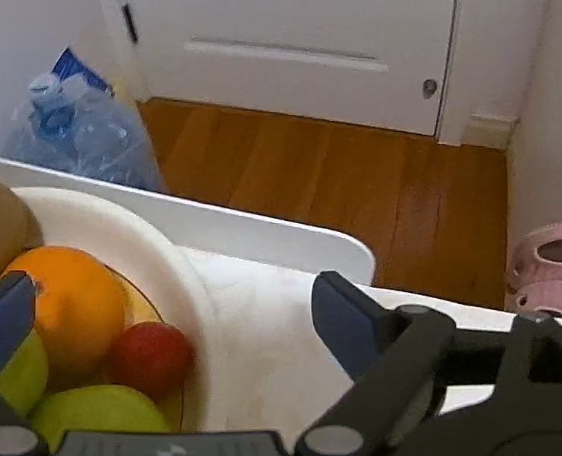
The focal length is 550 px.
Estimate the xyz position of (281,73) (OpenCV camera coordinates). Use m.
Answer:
(0.005, -0.365, 1.287)

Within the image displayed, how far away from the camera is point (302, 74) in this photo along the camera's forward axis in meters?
1.272

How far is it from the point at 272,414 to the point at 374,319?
124 mm

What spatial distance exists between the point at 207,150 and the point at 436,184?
22.18 inches

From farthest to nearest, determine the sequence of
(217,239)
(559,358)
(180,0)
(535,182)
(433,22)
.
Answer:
(180,0) → (433,22) → (535,182) → (217,239) → (559,358)

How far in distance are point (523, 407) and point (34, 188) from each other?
23.8 centimetres

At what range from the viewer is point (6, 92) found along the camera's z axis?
3.177 feet

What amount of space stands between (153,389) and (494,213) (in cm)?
114.8

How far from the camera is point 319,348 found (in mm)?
233

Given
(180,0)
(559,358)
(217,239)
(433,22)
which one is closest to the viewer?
(559,358)

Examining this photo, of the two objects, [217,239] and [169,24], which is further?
[169,24]

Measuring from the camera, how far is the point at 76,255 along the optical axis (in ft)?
0.696

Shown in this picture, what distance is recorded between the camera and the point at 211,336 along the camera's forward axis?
8.03 inches

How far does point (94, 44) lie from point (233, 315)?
117.8cm

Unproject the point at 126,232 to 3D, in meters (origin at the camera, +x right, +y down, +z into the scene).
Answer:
(-0.066, 0.002, 0.234)

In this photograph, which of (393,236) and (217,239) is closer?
(217,239)

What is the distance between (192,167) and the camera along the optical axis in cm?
132.5

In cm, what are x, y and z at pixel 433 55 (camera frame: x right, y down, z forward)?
(34.4, -35.9, 113.7)

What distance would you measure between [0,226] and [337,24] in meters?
1.049

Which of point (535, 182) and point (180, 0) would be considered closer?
point (535, 182)

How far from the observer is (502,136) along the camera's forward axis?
126.0 centimetres

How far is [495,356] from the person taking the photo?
0.092m

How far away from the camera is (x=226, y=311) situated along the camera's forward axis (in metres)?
0.244
